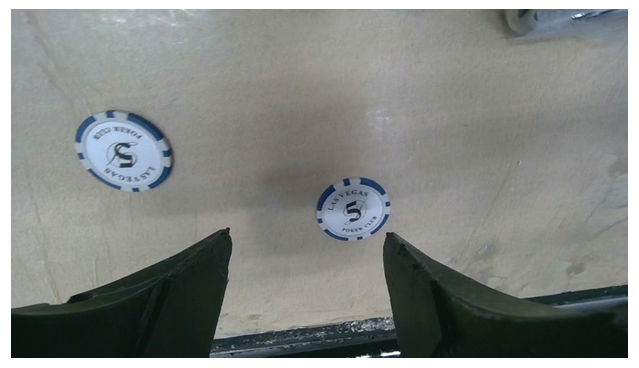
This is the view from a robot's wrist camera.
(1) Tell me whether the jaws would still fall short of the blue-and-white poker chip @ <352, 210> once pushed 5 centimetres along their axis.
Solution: nope
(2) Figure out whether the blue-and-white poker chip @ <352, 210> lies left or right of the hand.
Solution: For the blue-and-white poker chip @ <352, 210>, it's right.
